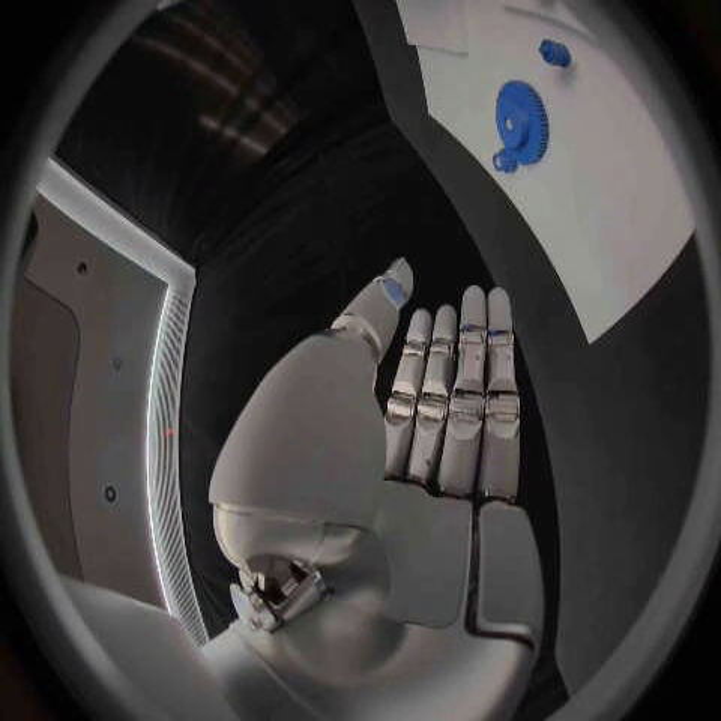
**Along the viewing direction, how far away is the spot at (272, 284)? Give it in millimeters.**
1052

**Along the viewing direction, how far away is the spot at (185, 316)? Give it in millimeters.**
1308

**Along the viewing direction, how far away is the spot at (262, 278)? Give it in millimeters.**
1096

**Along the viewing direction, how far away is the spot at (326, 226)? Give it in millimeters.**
972

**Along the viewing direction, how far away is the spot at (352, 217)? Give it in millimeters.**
922

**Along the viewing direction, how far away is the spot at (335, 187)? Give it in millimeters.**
1001

